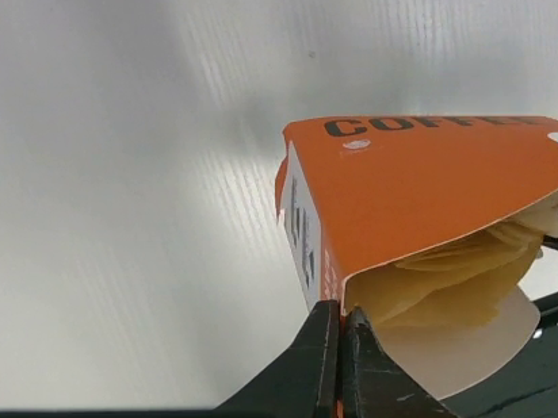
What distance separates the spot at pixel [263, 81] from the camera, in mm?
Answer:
311
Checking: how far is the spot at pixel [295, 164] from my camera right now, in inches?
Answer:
7.7
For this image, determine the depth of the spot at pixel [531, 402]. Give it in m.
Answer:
0.424
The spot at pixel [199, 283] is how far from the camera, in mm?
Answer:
340
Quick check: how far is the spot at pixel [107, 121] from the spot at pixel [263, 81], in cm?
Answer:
8.8
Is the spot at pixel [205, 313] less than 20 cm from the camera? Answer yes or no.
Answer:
no
